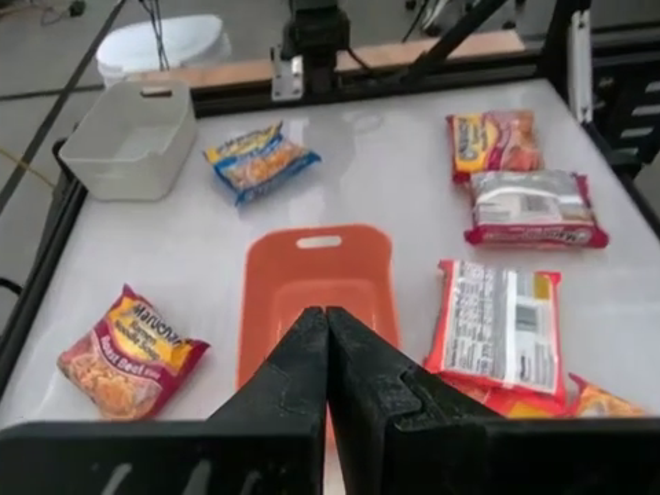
Depth reading at the red tray at (318, 290)? Round it. Write numbers in words.
fifty centimetres
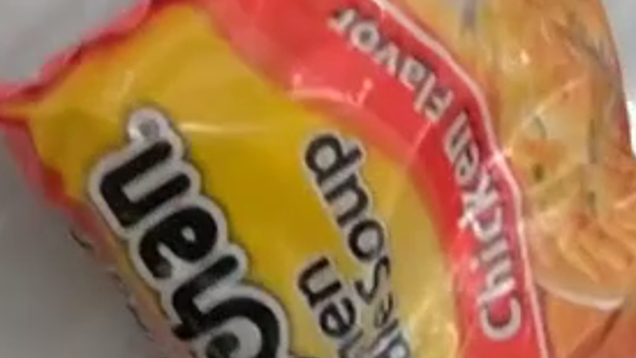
Depth reading at the spot at pixel (466, 333)? Round it. Write numbers in words.
fourteen centimetres
